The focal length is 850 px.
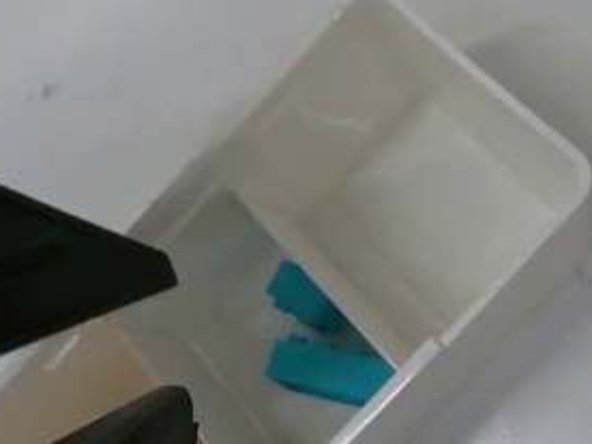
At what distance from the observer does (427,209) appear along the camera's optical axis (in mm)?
429

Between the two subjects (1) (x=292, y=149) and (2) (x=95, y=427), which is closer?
(2) (x=95, y=427)

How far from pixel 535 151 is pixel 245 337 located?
190 millimetres

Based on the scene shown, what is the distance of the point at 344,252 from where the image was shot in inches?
17.36

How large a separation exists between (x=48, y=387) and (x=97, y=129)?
18.2 cm

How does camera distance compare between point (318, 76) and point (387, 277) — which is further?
point (387, 277)

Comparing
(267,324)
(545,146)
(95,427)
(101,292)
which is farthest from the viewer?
(267,324)

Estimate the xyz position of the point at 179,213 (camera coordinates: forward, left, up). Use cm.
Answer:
(39.6, 5.1, 0.3)

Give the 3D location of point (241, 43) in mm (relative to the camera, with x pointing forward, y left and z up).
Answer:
(512, 30, 103)

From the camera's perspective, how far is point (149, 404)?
0.447 ft

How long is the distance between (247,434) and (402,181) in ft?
0.49

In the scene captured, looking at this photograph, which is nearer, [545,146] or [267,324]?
[545,146]

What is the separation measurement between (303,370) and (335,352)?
1.9cm

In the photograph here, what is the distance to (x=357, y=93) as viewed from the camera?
16.45 inches

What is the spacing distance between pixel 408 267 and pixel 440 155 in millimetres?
61

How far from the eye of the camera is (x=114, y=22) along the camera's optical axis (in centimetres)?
56.0

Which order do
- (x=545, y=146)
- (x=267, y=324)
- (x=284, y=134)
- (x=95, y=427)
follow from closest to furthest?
(x=95, y=427), (x=545, y=146), (x=284, y=134), (x=267, y=324)

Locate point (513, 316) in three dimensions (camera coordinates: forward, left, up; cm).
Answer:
(36.6, -9.7, -4.2)

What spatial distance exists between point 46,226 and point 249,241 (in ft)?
0.57

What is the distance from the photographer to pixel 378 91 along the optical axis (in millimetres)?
427

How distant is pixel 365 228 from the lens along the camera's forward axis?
442mm

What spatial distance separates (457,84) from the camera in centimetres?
37.7

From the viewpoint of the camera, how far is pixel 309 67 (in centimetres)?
38.6
